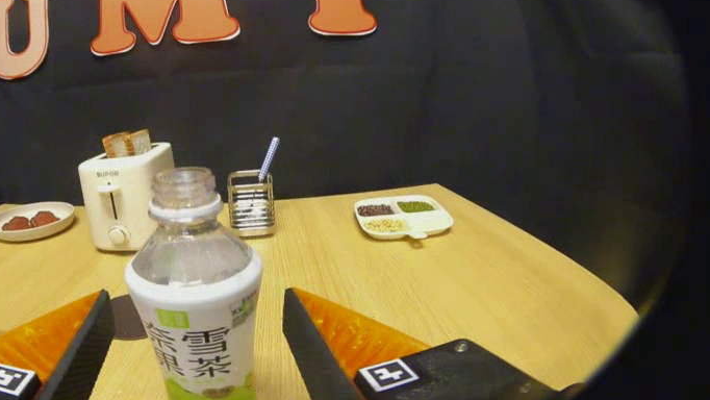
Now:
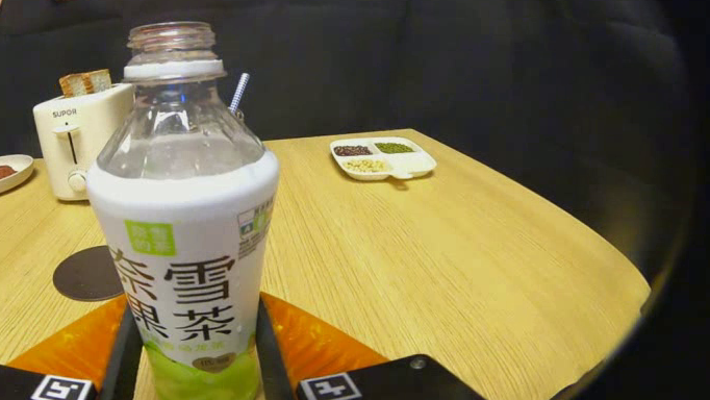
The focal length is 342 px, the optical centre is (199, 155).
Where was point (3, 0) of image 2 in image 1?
[48, 51]
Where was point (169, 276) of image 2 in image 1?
[184, 339]
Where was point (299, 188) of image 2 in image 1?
[321, 246]
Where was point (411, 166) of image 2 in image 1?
[429, 225]
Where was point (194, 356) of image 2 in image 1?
[203, 388]
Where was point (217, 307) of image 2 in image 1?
[218, 356]
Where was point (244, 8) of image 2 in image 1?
[276, 69]
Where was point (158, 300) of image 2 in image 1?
[177, 352]
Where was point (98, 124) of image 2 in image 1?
[138, 187]
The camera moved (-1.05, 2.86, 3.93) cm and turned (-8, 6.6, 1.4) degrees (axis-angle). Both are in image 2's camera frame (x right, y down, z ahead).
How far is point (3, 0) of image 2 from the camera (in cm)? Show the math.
Same point in image 1: (48, 51)
Lens distortion: too large to triangulate
Depth ~ 62.5 cm
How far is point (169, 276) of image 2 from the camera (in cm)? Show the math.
Same point in image 1: (184, 339)
Lens distortion: too large to triangulate
Depth ~ 9.0 cm
